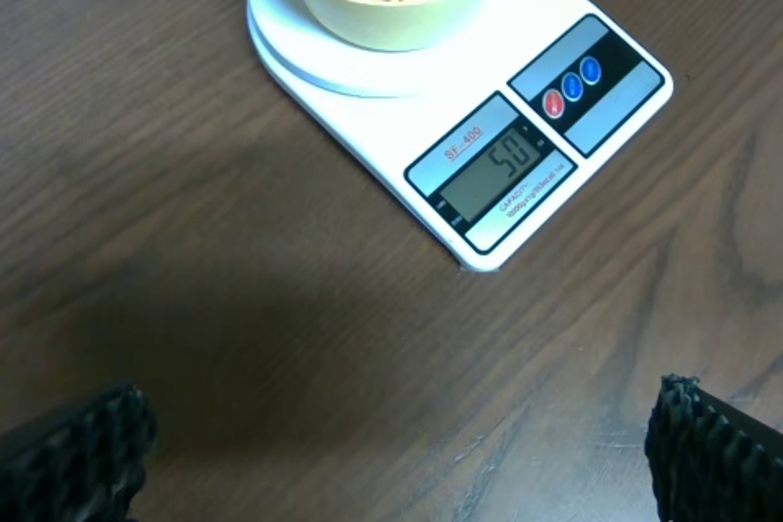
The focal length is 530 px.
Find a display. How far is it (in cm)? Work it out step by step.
Pixel: (490, 175)
Opposite edges: (476, 159), (505, 190)
Apparent span = √((505 − 476)² + (190 − 159)²) = 42 px
Real span ≈ 2.0 cm
Distance = focal length × real span / apparent span = 530 × 2.0 / 42 = 25.2 cm
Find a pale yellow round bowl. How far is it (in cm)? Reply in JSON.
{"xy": [380, 25], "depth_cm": 22.4}
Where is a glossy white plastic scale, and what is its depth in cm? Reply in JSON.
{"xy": [389, 99], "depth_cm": 26.0}
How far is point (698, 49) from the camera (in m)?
0.300
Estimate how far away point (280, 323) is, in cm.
24.3
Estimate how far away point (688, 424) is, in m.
0.085
